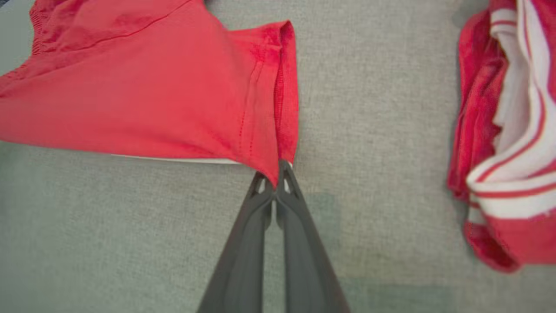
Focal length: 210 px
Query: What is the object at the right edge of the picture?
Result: It is a bunched piece of red fabric with white bands.
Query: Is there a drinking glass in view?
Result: No, there is not.
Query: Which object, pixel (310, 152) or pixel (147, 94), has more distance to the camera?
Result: Pixel (147, 94)
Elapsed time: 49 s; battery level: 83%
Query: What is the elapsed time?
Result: The elapsed time is 49 s.
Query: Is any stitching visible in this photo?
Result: Yes, a line of stitching is visible.
